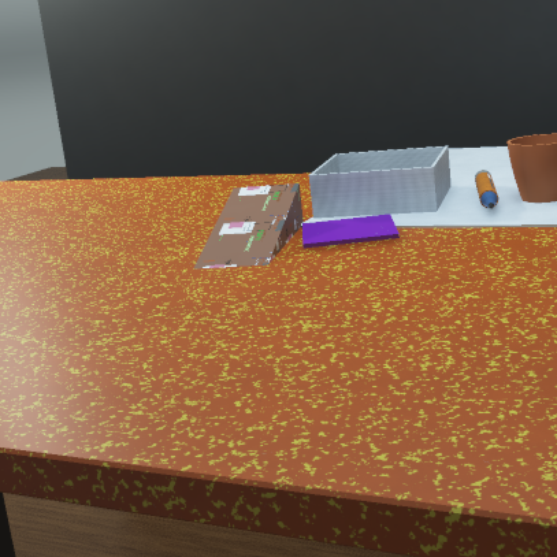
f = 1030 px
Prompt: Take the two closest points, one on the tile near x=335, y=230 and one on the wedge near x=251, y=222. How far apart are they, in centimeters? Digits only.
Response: 0.5

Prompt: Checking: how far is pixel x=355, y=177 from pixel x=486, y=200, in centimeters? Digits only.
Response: 13.0

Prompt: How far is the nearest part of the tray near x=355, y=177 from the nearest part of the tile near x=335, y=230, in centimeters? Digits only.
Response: 1.6

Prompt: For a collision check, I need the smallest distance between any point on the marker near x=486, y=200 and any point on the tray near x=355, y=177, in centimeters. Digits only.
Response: 2.7

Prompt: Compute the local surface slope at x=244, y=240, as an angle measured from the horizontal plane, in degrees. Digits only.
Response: 15

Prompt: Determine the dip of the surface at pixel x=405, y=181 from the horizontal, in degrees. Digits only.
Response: 90

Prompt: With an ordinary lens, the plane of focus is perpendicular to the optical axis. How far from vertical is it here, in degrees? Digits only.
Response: 15

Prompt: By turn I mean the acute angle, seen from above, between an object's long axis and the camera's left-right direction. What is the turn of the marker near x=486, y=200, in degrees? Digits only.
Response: 82

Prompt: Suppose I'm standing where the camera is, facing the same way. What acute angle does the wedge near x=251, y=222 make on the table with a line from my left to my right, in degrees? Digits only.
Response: 77

